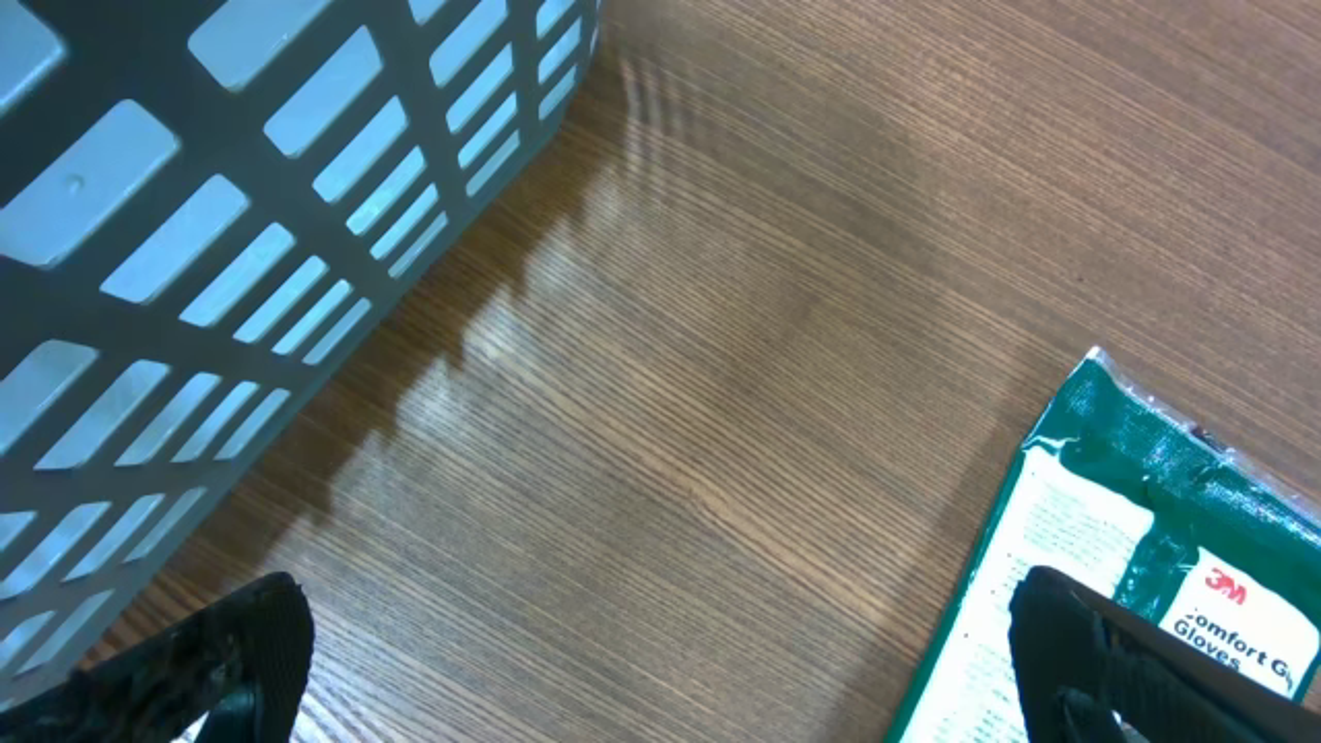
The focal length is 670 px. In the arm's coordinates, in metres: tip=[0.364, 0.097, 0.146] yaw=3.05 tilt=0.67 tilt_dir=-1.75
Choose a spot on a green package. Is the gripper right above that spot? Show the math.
Green package: at (1140, 506)
Where the gripper would land: (630, 551)
Gap right in the image ≈ 0.196 m
Gap up in the image ≈ 0.018 m
Image right, in the arm's axes = (cos(yaw), sin(yaw)) = (cos(3.05), sin(3.05)) = (-0.996, 0.091)
Image up, in the arm's axes = (-sin(yaw), cos(yaw)) = (-0.091, -0.996)
Move = gap right · image right + gap up · image up = 0.196 · (-0.996, 0.091) + 0.018 · (-0.091, -0.996) = (-0.197, 0.000) m
New position = tip + move = (0.364, 0.097) + (-0.197, 0.000) = (0.167, 0.097) m
Length of the move = √((-0.197)² + 0.000²) = 0.197 m
Lined up (within 0.02 m)? 0.197 ≥ 0.02, so no
